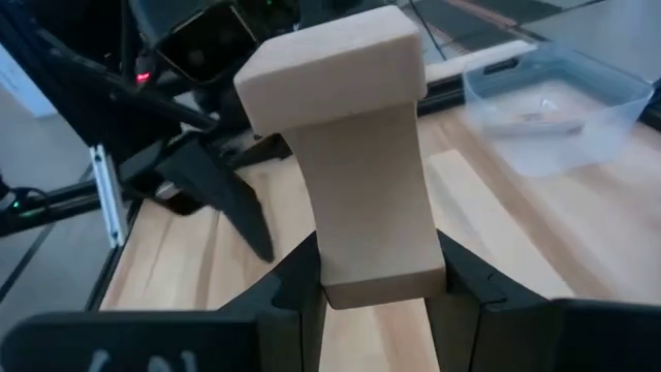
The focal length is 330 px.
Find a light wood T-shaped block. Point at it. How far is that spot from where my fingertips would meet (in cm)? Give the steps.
Where the fingertips would meet: pixel (366, 243), depth ≈ 10.9 cm
Light wood T-shaped block: pixel (351, 155), depth ≈ 8.5 cm
Forward = object depth - fingertip depth = 8.5 - 10.9 = -2.4 cm
Right of the fingertips ≈ -0.6 cm
Down from the fingertips ≈ -2.7 cm
Distance = sqrt(forward^2 + right^2 + down^2) = sqrt((-2.4)^2 + (-0.6)^2 + (-2.7)^2) = 3.7 cm
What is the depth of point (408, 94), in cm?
7.1
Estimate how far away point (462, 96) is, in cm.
55.5
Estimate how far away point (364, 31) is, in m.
0.073
